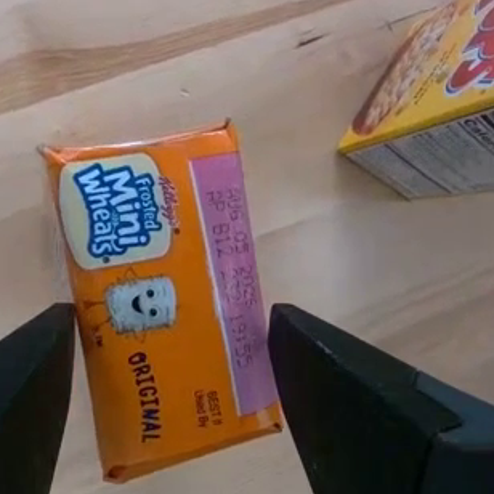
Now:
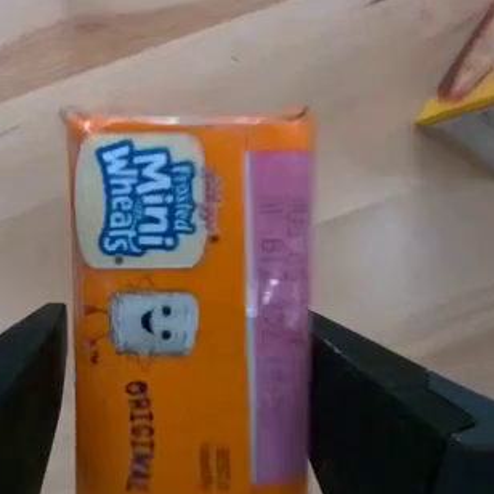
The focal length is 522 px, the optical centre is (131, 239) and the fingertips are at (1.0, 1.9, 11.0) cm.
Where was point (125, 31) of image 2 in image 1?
[86, 64]
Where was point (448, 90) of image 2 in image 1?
[361, 124]
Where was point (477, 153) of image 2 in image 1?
[387, 177]
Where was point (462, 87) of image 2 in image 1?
[371, 121]
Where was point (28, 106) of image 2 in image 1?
out of view
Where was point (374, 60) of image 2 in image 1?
[302, 95]
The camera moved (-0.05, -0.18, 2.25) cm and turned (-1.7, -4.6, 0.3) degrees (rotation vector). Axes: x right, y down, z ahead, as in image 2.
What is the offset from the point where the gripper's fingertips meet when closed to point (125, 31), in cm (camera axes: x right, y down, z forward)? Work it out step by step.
In image 1: (86, 64)
Lens distortion: small
With the camera's turn undone = (86, 64) rotated by (1.7, 4.6, -0.3) degrees = (127, 47)
Shift in y = 47 - 31 = 16 px
Pixels from centre = 47 - 239 = -192 px
Depth = (focal length · move down - pixels from centre · move ahead) / shift = (522 · (-0.18) - (-192) · 2.25) / 16 = (-93.96 - (-432)) / 16 = 338.04 / 16 = 21.1 cm
Right of the camera = (x - centre x) · depth / focal length = (125 - 131) · 21.1 / 522 = -0.2 cm
Down from the camera = (y - centre y) · depth / focal length = (31 - 239) · 21.1 / 522 = -8.4 cm
Offset = (right, down, depth) - fingertips = (-0.2, -8.4, 21.1) - (1.0, 1.9, 11.0) = (-1.2, -10.3, 10.1) cm
Between the fingers? no
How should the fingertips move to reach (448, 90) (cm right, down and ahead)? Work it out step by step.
In image 1: (361, 124)
Lens distortion: small
With the camera's turn undone = (361, 124) rotated by (1.7, 4.6, -0.3) degrees = (414, 101)
Shift in x = 414 - 448 = -34 px
Pixels from centre = 414 - 131 = 283 px
Depth = (focal length · move right - pixels from centre · move ahead) / shift = (522 · (-0.05) - 283 · 2.25) / (-34) = (-26.1 - 636.75) / (-34) = -662.85 / (-34) = 19.5 cm
Right of the camera ≈ 12.0 cm
Down from the camera ≈ -5.6 cm
Offset = (right, down, depth) - fingertips = (12.0, -5.6, 19.5) - (1.0, 1.9, 11.0) = (11.0, -7.5, 8.5) cm
Between the fingers? no
